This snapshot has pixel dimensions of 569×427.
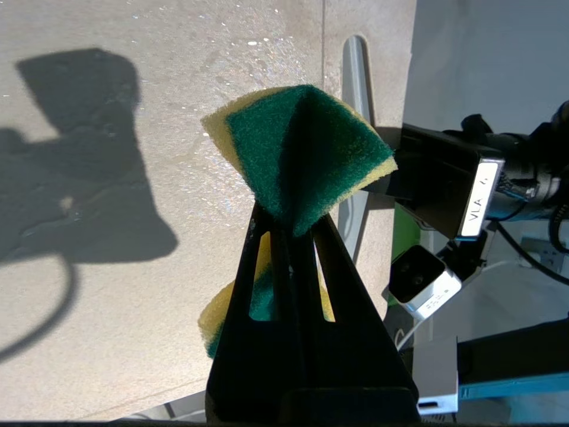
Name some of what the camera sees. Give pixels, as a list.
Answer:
- wet board [23, 332]
- folded sponge [298, 149]

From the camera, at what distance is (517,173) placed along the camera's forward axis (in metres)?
0.247

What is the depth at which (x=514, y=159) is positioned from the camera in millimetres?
244

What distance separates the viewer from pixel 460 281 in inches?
11.13

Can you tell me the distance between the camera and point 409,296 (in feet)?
0.909

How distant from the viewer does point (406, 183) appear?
0.808 ft

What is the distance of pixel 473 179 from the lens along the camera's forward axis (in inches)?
8.36

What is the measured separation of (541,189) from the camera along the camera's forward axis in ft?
0.833

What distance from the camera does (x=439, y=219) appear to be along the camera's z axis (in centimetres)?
23.3
